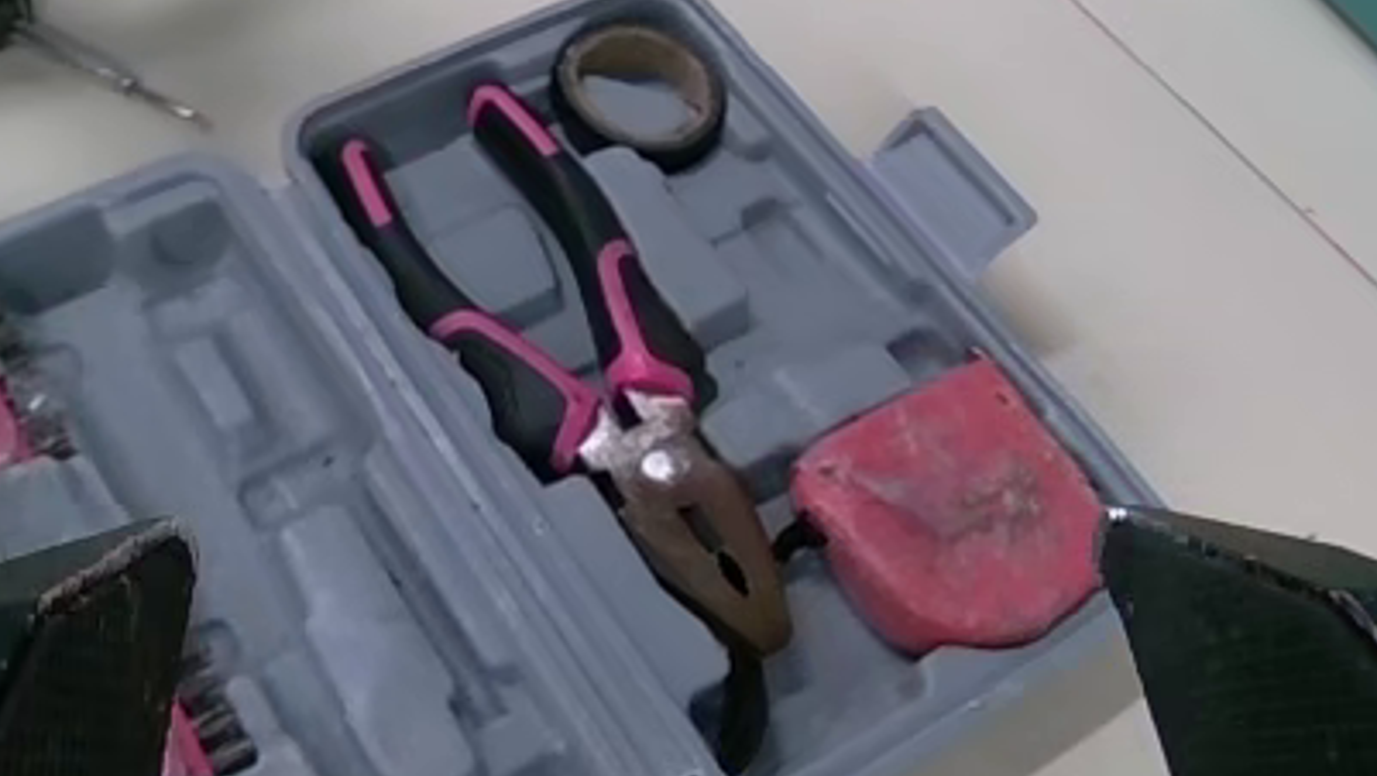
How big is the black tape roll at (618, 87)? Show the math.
Actual size ≈ 4.4 cm
Endpoints: (553, 69), (722, 117)
Size in the image = sqrt((722 - 553)^2 + (117 - 69)^2) = 176 px
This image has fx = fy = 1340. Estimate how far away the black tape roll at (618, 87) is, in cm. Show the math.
Distance from the camera = focal length * actual size / size in the image = 1340 * 4.4 / 176 = 33.5 cm
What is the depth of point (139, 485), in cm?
28.2
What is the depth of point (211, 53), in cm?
35.9
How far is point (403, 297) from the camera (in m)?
0.306
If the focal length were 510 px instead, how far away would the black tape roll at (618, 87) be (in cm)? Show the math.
Distance from the camera = focal length * actual size / size in the image = 510 * 4.4 / 176 = 12.8 cm
